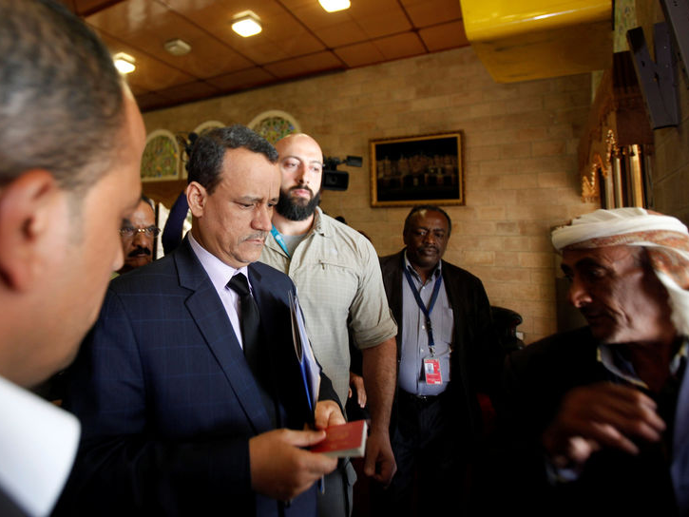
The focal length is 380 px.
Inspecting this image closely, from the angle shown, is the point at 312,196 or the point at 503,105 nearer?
the point at 312,196

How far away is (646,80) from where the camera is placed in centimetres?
149

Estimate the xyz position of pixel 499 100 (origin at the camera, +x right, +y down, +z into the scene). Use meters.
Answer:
(1.92, -1.97, 4.81)

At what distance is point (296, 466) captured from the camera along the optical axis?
0.95 meters

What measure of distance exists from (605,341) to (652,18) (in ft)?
4.55

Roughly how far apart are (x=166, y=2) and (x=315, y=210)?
3.19m

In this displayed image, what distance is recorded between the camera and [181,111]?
6812 millimetres

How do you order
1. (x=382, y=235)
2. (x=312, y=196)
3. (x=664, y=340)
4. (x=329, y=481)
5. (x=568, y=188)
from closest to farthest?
1. (x=664, y=340)
2. (x=329, y=481)
3. (x=312, y=196)
4. (x=568, y=188)
5. (x=382, y=235)

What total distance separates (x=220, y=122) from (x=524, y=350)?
6353 mm

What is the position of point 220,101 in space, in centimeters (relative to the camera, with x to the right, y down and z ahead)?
(-210, -267, 648)

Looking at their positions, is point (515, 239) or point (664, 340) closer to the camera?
point (664, 340)

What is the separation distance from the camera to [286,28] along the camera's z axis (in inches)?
172

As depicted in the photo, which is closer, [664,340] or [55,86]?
[55,86]

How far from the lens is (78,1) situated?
3788mm

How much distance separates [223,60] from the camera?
5188 mm

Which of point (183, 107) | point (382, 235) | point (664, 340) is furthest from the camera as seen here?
point (183, 107)

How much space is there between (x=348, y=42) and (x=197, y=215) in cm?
424

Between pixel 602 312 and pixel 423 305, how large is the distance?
71.4 inches

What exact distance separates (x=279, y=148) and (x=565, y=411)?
196 cm

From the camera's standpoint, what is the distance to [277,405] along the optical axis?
49.4 inches

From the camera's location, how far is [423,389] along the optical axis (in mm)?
2734

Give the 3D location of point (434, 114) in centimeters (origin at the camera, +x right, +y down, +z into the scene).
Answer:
(120, -192, 513)

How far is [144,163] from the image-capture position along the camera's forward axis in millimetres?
7098
